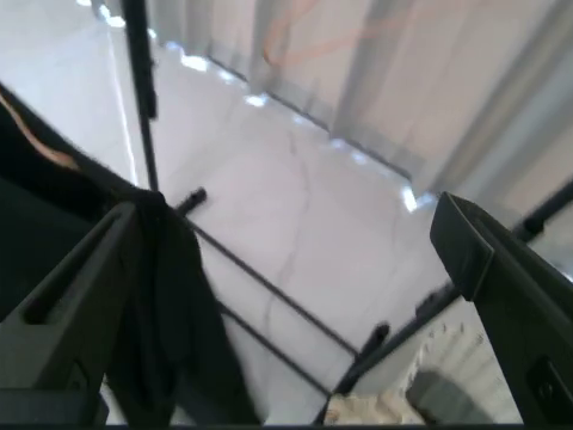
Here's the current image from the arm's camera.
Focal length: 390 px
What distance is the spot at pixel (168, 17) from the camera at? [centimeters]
about 167.8 centimeters
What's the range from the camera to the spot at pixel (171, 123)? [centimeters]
about 149.5 centimeters
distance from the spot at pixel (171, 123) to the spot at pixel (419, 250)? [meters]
about 1.032 meters
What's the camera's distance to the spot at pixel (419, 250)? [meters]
about 1.347 meters
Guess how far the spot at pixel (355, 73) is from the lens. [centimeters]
about 135.2 centimeters
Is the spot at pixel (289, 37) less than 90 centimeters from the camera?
nope
